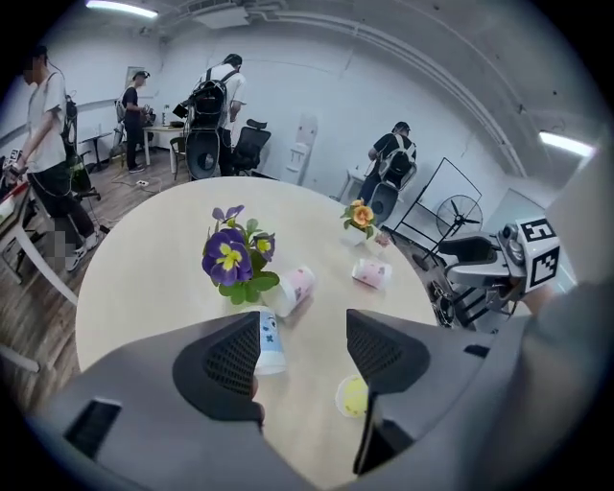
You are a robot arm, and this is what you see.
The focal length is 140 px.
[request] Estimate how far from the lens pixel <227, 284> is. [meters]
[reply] Estimated at 0.140 m.
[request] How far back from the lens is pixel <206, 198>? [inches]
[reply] The camera is 16.6 in from pixel <206, 198>.
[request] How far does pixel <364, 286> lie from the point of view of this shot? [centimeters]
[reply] Approximately 35.6 cm.
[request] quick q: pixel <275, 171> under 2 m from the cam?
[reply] No.
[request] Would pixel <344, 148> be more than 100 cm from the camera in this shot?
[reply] Yes.
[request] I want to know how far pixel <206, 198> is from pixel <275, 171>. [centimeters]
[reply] About 234.1 cm.
